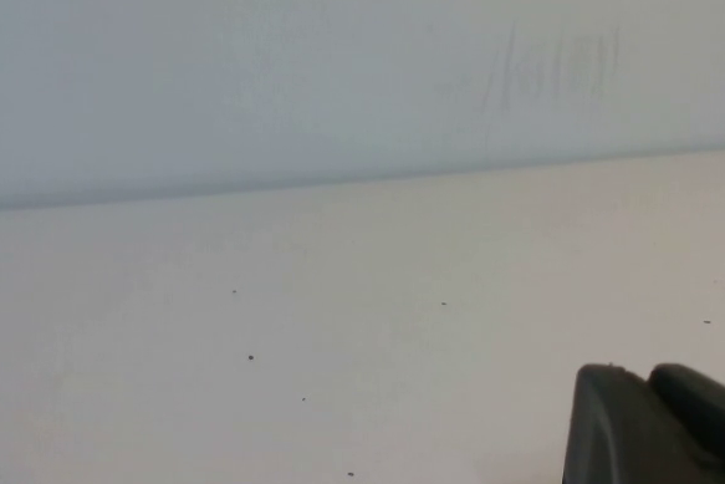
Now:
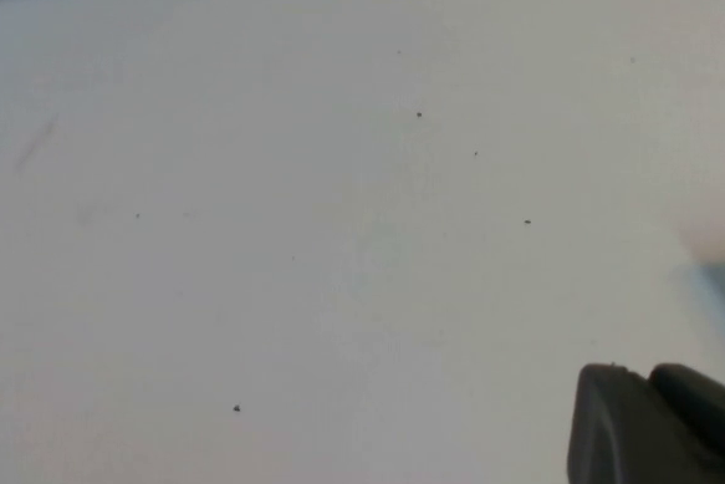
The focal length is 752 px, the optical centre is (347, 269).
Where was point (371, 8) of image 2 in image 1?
[195, 241]
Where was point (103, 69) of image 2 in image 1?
out of view
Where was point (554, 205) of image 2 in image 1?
[363, 444]
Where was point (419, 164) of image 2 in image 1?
[236, 403]
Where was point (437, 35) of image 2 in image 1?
[257, 269]
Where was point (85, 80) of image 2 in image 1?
out of view
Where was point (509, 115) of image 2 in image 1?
[322, 349]
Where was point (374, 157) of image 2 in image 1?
[192, 396]
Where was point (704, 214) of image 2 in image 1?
[496, 449]
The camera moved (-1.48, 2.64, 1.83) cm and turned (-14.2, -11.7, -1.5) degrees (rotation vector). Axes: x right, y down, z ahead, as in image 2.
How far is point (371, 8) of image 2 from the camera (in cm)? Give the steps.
In image 1: (195, 241)
Lens distortion: small
Corrected for the turn = (195, 241) rotated by (14.2, 11.7, 1.5) degrees = (352, 48)
Disparity in y = 48 - 8 = 40 px
Pixels from centre = 48 - 269 = -221 px
Depth = (focal length * move down - pixels from centre * move ahead) / disparity = (752 * 2.64 - (-221) * 1.83) / 40 = (1985.28 - (-404.43)) / 40 = 2389.71 / 40 = 59.7 cm
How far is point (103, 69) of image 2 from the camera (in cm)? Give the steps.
In image 1: out of view, so can't triangulate
Depth: about 55.5 cm
